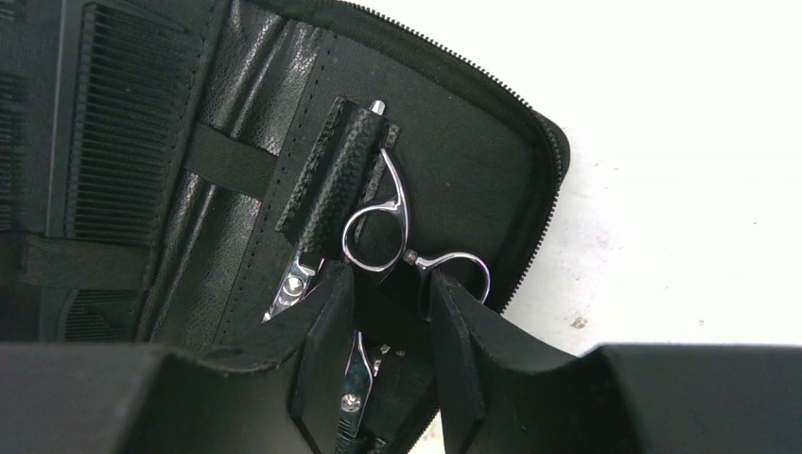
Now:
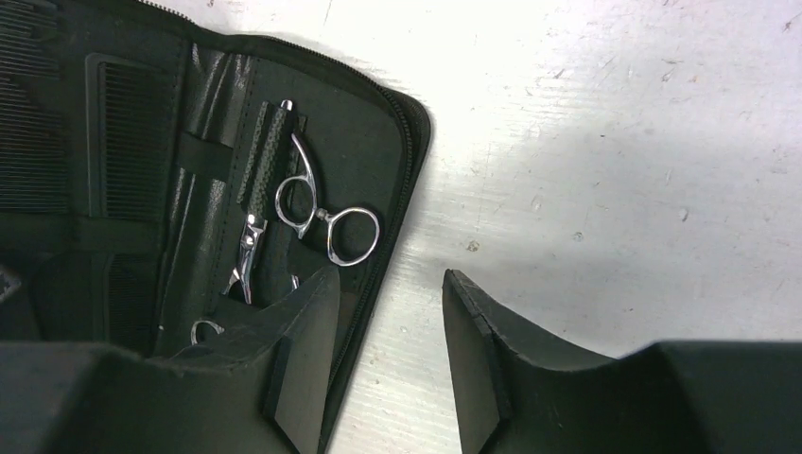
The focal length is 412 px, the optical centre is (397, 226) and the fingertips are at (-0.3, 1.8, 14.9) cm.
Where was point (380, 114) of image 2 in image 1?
[507, 137]
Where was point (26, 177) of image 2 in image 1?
out of view
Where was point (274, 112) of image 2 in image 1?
[355, 114]
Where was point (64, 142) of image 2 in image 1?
[15, 122]
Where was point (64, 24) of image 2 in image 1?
out of view
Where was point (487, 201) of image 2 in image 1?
[605, 277]
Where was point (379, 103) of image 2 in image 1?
[509, 121]
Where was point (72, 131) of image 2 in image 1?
[29, 107]
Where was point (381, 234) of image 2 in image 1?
[492, 289]
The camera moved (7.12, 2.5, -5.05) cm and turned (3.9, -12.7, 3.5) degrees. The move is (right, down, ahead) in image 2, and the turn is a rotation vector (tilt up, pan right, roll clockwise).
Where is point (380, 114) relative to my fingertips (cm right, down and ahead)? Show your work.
Match in image 1: (507, 137)
Lens distortion: small
Without the rotation = (507, 137) rotated by (-3.9, 12.7, -3.5) degrees = (605, 150)
Disparity in x = 605 − 380 = 225 px
Pixels from centre = 605 − 397 = 208 px
Depth = (focal length × move right − pixels from centre × move ahead) ÷ disparity = (412 × 7.12 − 208 × (-5.05)) ÷ 225 = (2933.44 − (-1050.4)) ÷ 225 = 3983.84 ÷ 225 = 17.7 cm
Right of the camera = (x − centre x) × depth ÷ focal length = (380 − 397) × 17.7 ÷ 412 = -0.7 cm
Down from the camera = (y − centre y) × depth ÷ focal length = (114 − 226) × 17.7 ÷ 412 = -4.8 cm
From the fingertips = (right, down, depth) − fingertips = (-0.7, -4.8, 17.7) − (-0.3, 1.8, 14.9) = (-0.4, -6.6, 2.8) cm
Would the fingertips close on that exact spot? no
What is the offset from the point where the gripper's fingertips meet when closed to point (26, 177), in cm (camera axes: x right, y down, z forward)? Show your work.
Match in image 1: out of view, so can't triangulate
Depth ≈ 20.0 cm
Right of the camera ≈ -18.4 cm
Down from the camera ≈ -2.4 cm
From the fingertips = (right, down, depth) − fingertips = (-18.4, -2.4, 20.0) − (-0.3, 1.8, 14.9) = (-18.1, -4.2, 5.1) cm
Would the fingertips close on that exact spot? no
